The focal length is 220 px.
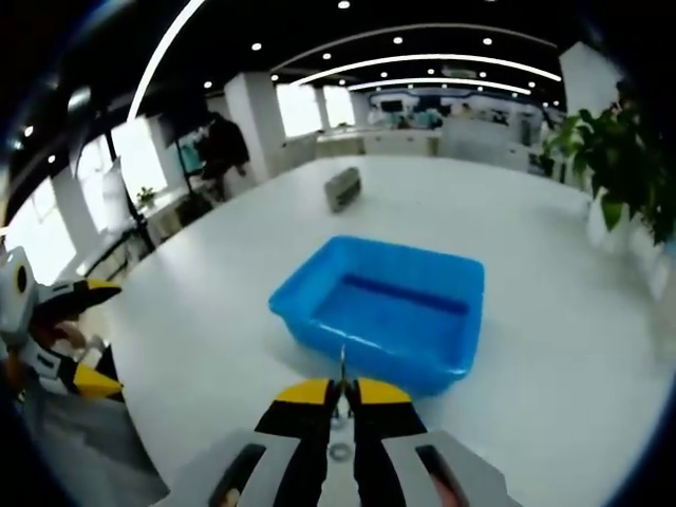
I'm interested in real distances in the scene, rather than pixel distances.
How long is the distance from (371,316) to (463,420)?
138 mm

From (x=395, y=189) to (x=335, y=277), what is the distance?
0.36m

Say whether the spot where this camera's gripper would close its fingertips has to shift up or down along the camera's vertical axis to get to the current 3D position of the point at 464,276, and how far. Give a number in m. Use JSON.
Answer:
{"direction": "up", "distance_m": 0.056}

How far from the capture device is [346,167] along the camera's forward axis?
81.8 centimetres

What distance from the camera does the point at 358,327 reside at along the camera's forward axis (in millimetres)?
217

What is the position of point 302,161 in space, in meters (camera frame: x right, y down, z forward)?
(-0.344, -0.978, 1.819)

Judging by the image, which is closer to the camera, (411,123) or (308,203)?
(308,203)

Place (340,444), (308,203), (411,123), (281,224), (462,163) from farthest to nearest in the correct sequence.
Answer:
(411,123) → (462,163) → (308,203) → (281,224) → (340,444)

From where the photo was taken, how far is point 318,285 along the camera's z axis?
0.796 ft

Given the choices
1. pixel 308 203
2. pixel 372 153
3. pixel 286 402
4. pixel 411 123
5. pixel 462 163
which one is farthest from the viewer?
pixel 411 123

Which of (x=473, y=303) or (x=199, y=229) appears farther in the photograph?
(x=199, y=229)

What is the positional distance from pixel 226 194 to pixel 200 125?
0.98 metres

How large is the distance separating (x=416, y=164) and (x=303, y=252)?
25.08 inches

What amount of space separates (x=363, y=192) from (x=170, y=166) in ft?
13.89

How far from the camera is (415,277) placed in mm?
229

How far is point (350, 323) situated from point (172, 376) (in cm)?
22.3

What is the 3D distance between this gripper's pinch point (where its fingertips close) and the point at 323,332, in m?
0.05

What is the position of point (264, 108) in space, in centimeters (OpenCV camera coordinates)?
(-139.8, -296.6, 313.8)

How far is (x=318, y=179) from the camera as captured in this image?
2.383 feet

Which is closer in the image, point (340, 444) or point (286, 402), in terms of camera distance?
point (286, 402)

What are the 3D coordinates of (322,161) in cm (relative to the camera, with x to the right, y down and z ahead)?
(-9.3, -55.5, 104.2)

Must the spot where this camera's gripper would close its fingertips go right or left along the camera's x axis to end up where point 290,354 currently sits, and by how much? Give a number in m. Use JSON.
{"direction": "left", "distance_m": 0.053}

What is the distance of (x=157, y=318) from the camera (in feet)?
0.90

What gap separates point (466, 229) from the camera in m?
0.33

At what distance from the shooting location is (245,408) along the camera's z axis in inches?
6.28

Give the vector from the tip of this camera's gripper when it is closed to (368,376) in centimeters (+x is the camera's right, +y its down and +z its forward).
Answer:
(1.9, 3.0, 5.0)

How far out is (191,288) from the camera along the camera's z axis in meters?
0.33
